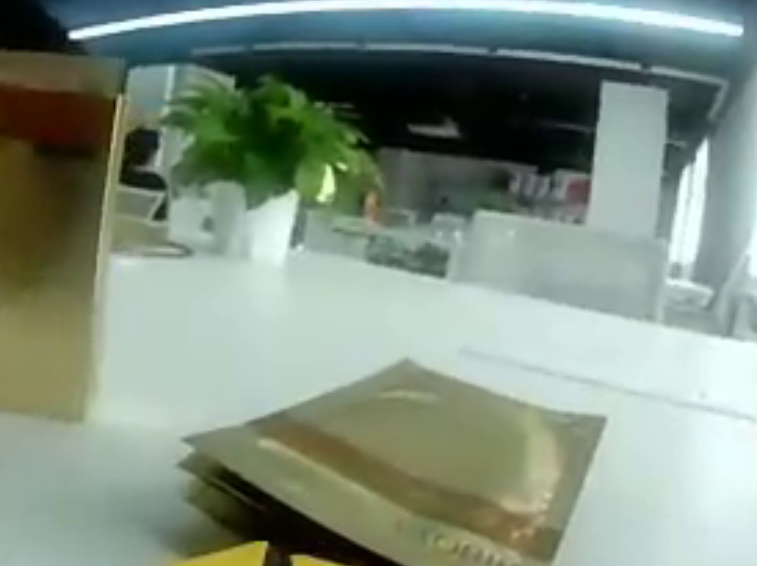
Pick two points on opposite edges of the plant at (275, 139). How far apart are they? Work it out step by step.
Physical size ≈ 29.4 cm
Edge pixels: (190, 144), (364, 135)
Size in the image = √((364 − 190)² + (144 − 135)²) = 174 px
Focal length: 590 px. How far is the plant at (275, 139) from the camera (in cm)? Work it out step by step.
Distance from the camera = focal length × physical size / size in the image = 590 × 29.4 / 174 = 99.7 cm
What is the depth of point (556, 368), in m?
0.511
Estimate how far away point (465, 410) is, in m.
0.252
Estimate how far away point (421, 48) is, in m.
5.058
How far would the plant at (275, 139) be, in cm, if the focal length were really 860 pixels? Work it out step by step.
Distance from the camera = focal length × physical size / size in the image = 860 × 29.4 / 174 = 145.3 cm
